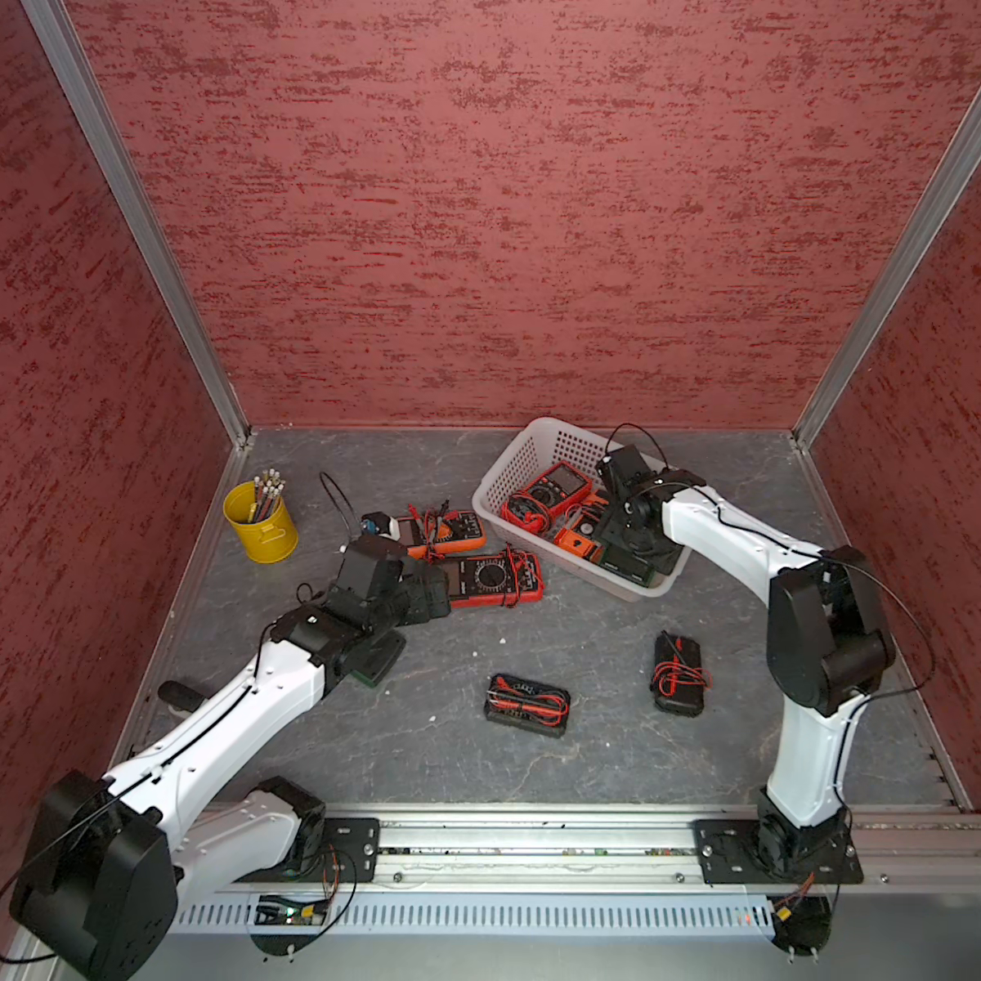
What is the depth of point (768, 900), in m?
0.732
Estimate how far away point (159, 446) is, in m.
0.981
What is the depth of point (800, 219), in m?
0.921
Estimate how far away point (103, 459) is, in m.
0.842
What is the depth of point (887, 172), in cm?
87.0
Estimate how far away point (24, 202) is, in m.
0.696
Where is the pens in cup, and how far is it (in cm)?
(269, 484), 91.2 cm
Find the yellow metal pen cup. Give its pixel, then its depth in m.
(272, 539), 0.972 m
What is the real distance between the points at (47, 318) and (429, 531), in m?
0.593
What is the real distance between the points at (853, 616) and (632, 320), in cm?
68.1
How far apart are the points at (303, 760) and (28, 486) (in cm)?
49.6
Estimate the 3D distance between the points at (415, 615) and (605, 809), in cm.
37.6
